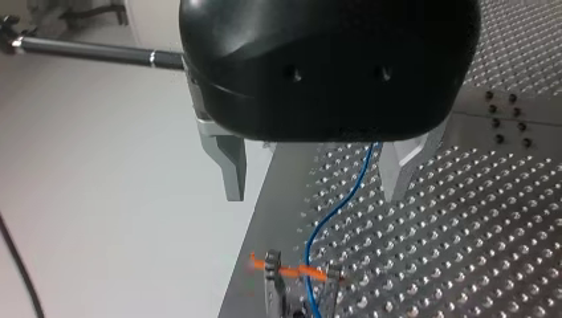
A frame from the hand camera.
Please report the distance between the lens and the spot at pixel (176, 248). I need it in m. Digits only.
1.15
Please report the distance between the lens and the spot at pixel (330, 153). I need it in m. Digits only.
0.46
Please report the distance between the lens and the spot at pixel (366, 304). I need it in m. Digits only.
0.33
Please report the distance between the lens and the spot at pixel (548, 229). I need it in m. Digits only.
0.38
Please report the distance between the lens and the spot at pixel (244, 269). I need it in m. Digits only.
0.35
Please report the distance between the lens and the spot at pixel (150, 60). I need it in m. Digits only.
0.67
What's the camera's distance to the spot at pixel (15, 130)? I need it in m. Digits only.
1.55
